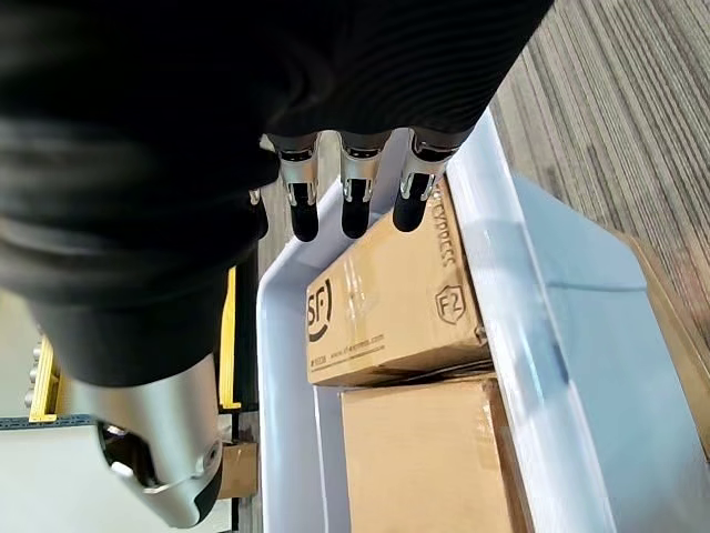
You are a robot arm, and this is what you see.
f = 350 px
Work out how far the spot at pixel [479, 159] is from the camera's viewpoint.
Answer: approximately 6.9 in
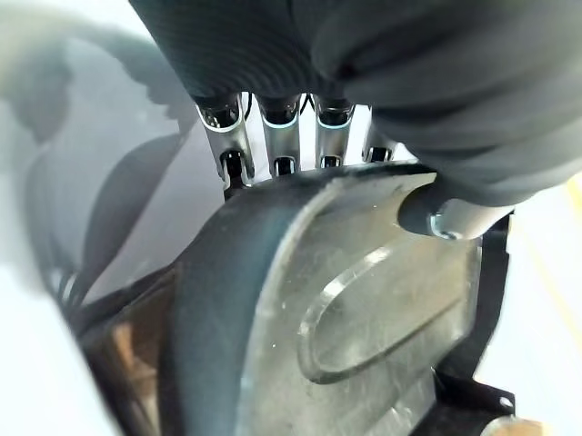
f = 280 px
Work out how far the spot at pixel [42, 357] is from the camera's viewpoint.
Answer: approximately 5.0 in
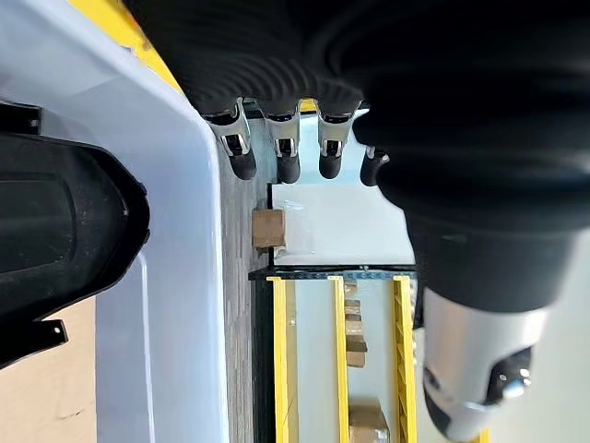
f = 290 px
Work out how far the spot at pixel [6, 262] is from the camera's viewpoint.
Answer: approximately 6.5 in
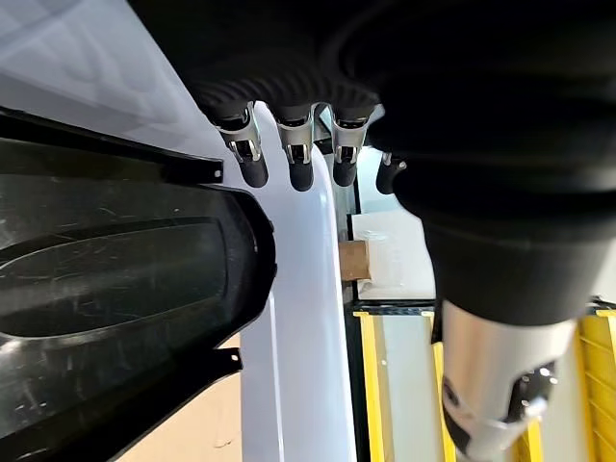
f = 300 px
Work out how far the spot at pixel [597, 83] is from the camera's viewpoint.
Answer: approximately 1.7 in
